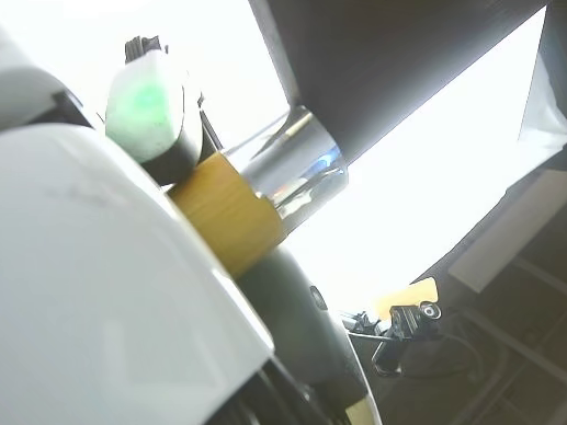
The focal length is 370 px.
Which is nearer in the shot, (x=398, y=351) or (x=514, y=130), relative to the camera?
(x=398, y=351)

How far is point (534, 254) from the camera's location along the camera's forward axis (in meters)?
1.785

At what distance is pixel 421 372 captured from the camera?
1.827 meters

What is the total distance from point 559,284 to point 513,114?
169.9 cm

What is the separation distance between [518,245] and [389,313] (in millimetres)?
1767

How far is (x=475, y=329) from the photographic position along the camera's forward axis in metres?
1.808

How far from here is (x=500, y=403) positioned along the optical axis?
1.705 meters

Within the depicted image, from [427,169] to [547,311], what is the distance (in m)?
1.797

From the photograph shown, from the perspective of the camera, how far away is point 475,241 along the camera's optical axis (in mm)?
1769

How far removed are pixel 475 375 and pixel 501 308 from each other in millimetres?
383

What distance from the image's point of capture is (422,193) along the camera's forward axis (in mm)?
563

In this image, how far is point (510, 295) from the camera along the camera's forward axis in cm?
179.7

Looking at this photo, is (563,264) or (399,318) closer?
(399,318)

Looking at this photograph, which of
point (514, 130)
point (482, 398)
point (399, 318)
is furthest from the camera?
point (482, 398)

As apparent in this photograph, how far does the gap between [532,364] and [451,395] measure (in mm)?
438

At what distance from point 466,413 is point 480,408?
0.256ft

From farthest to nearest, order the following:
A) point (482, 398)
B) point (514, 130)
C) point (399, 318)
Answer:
point (482, 398) → point (514, 130) → point (399, 318)

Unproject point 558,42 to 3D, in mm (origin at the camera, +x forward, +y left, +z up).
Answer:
(521, -390, 242)

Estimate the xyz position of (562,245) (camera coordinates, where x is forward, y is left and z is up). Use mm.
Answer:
(1780, -1422, -166)

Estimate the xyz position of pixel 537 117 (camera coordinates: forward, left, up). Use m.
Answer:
(0.595, -0.418, 0.156)

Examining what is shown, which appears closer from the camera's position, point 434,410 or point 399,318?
point 399,318

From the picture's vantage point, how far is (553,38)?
518 mm

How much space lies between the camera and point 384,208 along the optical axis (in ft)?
1.784
